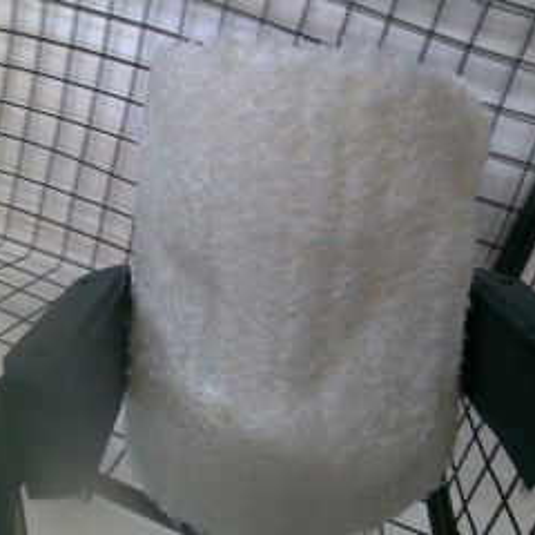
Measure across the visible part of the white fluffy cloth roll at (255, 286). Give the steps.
True size ≈ 5.4 cm
Edges: (131, 276), (464, 305)
Apparent size = sqrt((464 - 131)^2 + (305 - 276)^2) = 334 px
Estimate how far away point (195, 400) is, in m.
0.074
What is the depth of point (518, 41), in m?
0.137
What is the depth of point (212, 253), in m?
0.069
